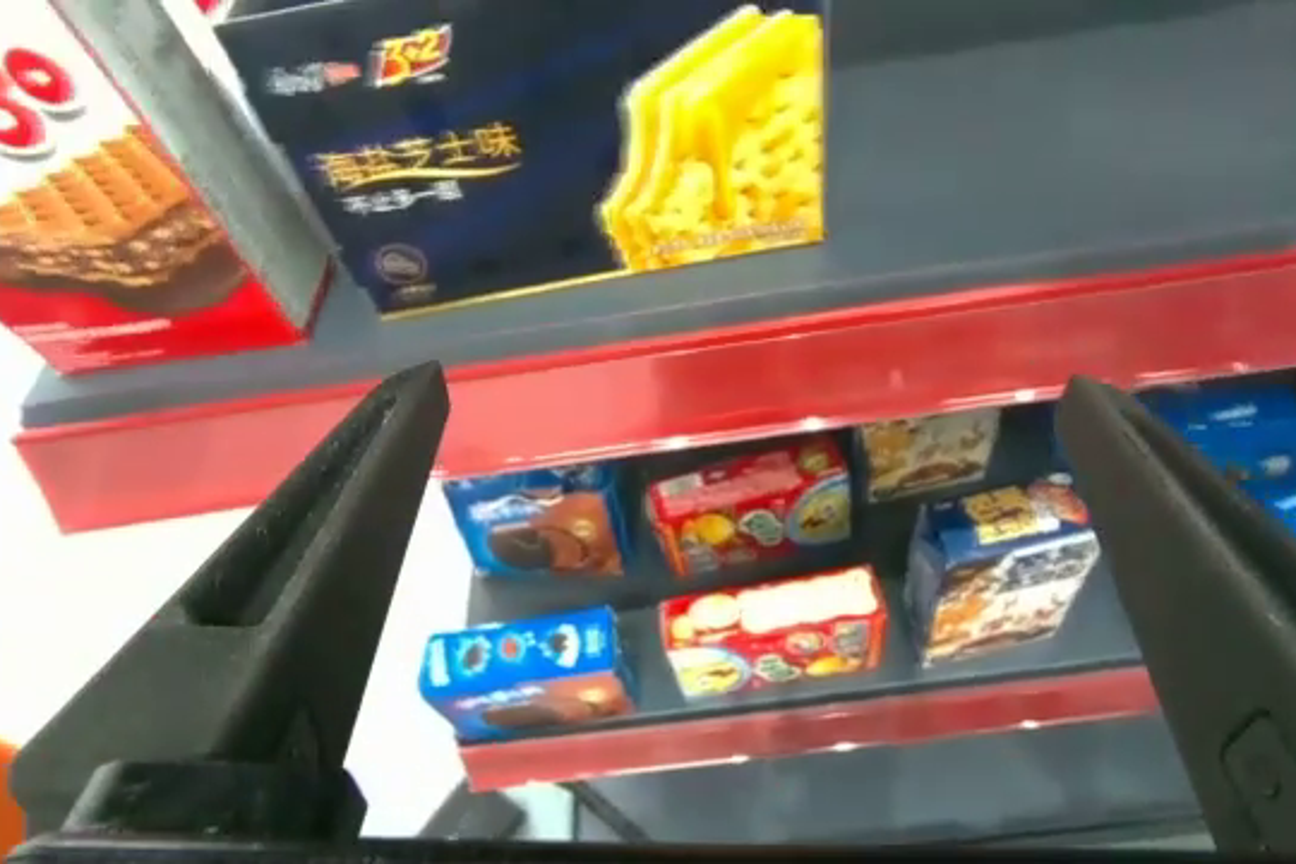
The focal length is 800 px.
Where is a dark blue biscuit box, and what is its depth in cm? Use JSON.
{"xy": [536, 517], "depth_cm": 57.8}
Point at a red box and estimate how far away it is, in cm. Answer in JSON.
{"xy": [781, 632], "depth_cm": 54.2}
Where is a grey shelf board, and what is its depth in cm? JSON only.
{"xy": [1086, 135], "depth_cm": 29.3}
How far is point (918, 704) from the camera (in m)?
0.57
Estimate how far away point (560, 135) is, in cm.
22.2
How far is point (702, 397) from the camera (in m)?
0.26
